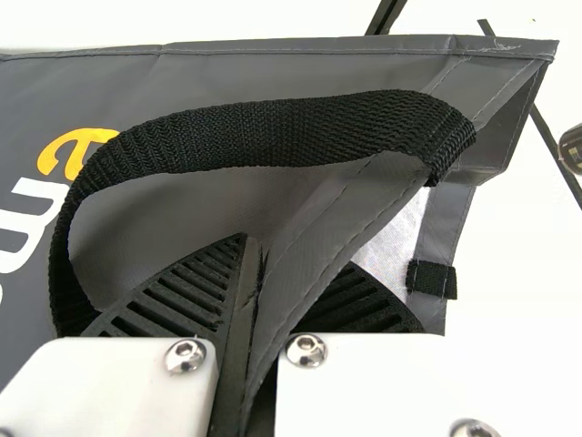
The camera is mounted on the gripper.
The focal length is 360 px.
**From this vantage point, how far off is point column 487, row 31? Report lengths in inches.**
20.3 inches

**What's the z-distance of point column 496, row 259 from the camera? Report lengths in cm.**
41.9 centimeters

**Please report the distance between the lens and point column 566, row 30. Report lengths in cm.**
54.2 centimeters

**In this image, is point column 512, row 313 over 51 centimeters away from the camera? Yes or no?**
No

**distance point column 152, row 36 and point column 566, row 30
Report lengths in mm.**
604 millimeters

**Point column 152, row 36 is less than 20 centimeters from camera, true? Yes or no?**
No

